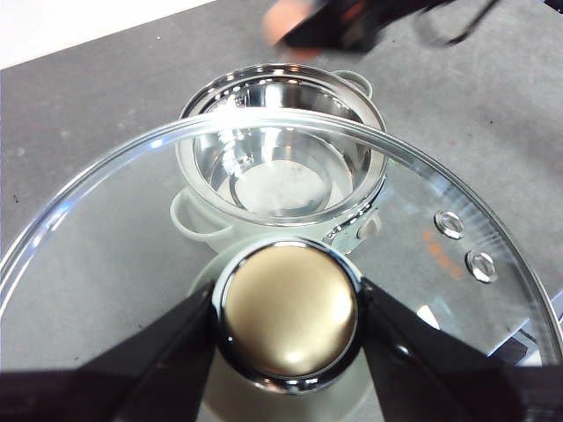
Between the spot at x=380, y=83 and the spot at x=98, y=168, the greater distance from the camera belongs to the spot at x=380, y=83.
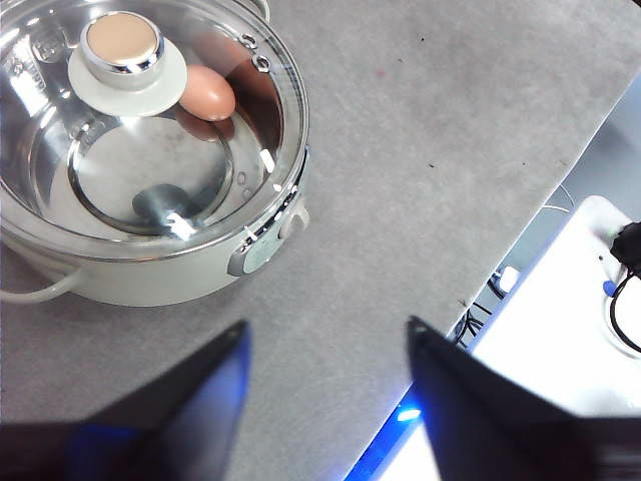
Between the spot at x=109, y=26 and the egg at x=207, y=93, the greater distance from the camera belongs to the egg at x=207, y=93.
